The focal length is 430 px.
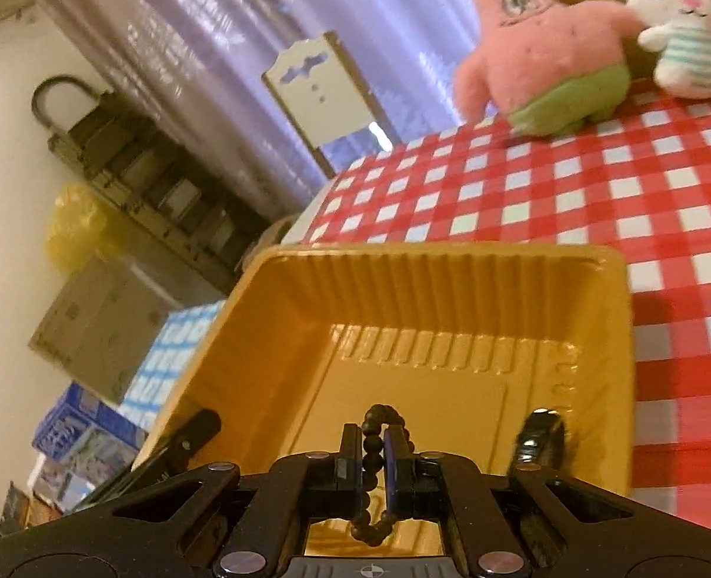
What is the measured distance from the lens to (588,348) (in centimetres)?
23.9

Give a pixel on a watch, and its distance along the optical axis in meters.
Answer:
(543,437), 0.198 meters

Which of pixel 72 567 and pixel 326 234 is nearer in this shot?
pixel 72 567

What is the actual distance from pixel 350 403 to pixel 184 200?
208.3 centimetres

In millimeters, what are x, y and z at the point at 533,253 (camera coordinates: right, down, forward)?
(108, -23, 255)

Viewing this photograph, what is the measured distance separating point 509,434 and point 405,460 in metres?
0.182

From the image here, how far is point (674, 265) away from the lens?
0.825 ft

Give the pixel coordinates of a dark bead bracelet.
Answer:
(376, 447)

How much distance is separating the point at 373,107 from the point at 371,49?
0.216m

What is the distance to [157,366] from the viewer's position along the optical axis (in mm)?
1373

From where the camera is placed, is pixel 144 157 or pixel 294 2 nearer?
pixel 294 2

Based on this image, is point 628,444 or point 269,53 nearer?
point 628,444

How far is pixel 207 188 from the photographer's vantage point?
2.201 metres

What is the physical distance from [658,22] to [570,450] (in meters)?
0.420

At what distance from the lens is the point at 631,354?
18.5cm

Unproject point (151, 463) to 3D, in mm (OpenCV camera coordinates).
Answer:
(-113, 93, 208)

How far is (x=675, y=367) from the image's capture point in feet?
0.684

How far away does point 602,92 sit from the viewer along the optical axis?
373 mm

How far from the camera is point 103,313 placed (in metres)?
1.413
